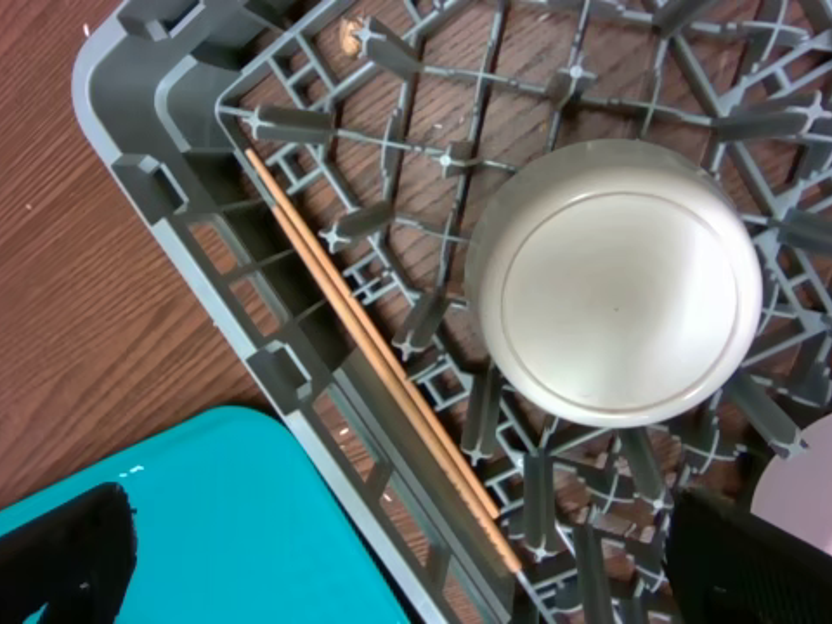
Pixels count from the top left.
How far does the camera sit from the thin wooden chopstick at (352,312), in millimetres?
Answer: 305 mm
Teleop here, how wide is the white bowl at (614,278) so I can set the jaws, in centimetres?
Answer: 9.6 cm
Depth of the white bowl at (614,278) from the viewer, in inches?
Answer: 7.8 in
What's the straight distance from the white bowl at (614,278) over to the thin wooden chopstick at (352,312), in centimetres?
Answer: 14.8 cm
